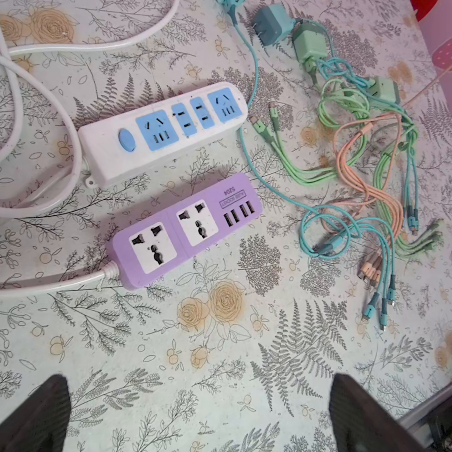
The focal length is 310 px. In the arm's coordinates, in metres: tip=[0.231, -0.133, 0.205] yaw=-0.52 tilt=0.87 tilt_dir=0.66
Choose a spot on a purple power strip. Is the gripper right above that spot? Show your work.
Purple power strip: at (185, 230)
Spot straight below the gripper: (102, 348)
Gap right in the picture ≈ 0.062 m
Gap up in the picture ≈ 0.095 m
Picture right, in the arm's axes = (cos(yaw), sin(yaw)) = (cos(-0.52), sin(-0.52)) = (0.868, -0.497)
Picture up, in the arm's axes = (-sin(yaw), cos(yaw)) = (0.497, 0.868)
Move = gap right × picture right + gap up × picture up = 0.062 × (0.868, -0.497) + 0.095 × (0.497, 0.868) = (0.101, 0.052) m
Target = tip + move = (0.231, -0.133) + (0.101, 0.052) = (0.332, -0.081) m
Length of the move = √(0.101² + 0.052²) = 0.114 m
Lined up (within 0.02 m)? 0.114 ≥ 0.02, so no
